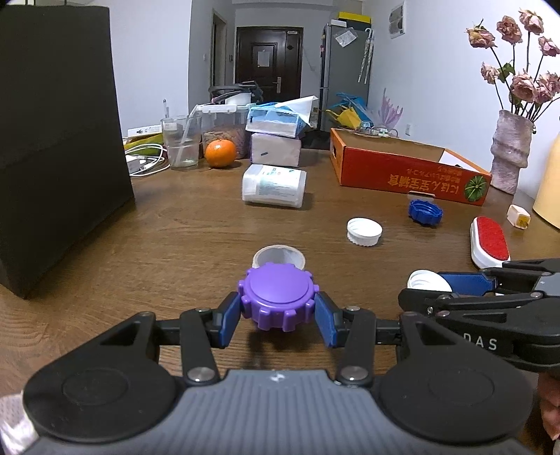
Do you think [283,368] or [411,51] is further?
[411,51]

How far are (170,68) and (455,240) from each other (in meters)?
2.888

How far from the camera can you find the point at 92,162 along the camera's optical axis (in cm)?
27.1

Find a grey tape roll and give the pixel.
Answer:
[279,256]

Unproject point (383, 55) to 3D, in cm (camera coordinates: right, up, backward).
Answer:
(107.5, 182.9, -206.6)

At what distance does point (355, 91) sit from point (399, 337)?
3.236 metres

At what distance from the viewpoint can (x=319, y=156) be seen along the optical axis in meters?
0.612

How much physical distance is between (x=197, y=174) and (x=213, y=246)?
25.1cm

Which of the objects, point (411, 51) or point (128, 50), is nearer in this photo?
point (411, 51)

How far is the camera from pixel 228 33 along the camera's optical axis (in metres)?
3.295

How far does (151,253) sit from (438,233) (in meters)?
0.368

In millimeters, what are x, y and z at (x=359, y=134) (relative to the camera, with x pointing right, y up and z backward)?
(201, 247, -599)

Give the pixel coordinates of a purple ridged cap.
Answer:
[278, 300]

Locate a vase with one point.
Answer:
(510, 150)

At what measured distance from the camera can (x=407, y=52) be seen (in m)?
1.562

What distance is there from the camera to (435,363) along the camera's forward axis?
0.057 meters

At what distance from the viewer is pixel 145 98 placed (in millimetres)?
2304

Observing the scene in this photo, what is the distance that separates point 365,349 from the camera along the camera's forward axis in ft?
0.238

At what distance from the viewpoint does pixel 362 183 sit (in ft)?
1.440
